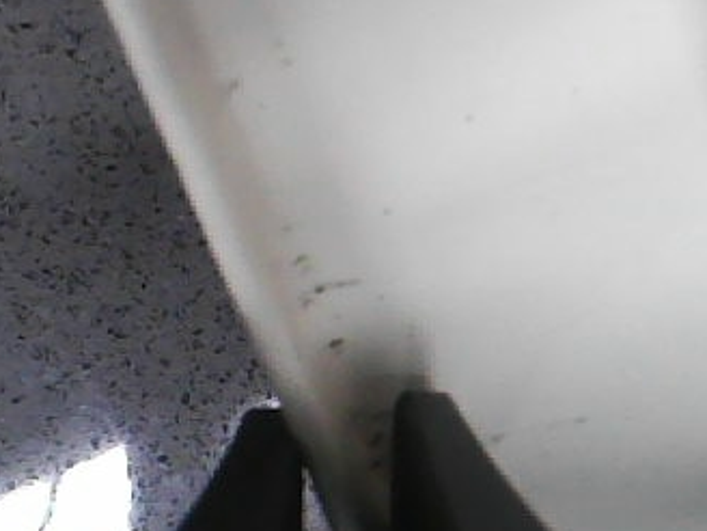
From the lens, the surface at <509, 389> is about 13 cm away.
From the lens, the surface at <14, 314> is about 22 cm away.
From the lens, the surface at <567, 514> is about 14 cm away.
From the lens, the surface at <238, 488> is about 9 cm away.
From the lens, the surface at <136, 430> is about 23 cm away.
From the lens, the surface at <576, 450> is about 14 cm away.
